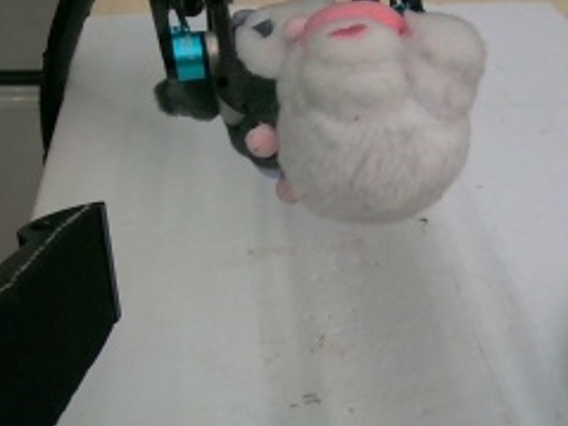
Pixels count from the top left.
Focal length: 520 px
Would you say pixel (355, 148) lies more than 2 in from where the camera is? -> yes
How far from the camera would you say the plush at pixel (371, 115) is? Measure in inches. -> Looking through the camera, the plush at pixel (371, 115) is about 4.3 in away.
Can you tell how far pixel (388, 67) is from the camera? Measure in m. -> In this image, the depth of pixel (388, 67) is roughly 0.107 m.
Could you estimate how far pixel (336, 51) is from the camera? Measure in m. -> From the viewpoint of this photo, pixel (336, 51) is 0.108 m away.
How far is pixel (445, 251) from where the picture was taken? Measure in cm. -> Pixel (445, 251) is at a depth of 33.1 cm.
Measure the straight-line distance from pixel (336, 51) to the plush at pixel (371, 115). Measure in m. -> A string stretched from pixel (336, 51) to the plush at pixel (371, 115) would measure 0.015 m.
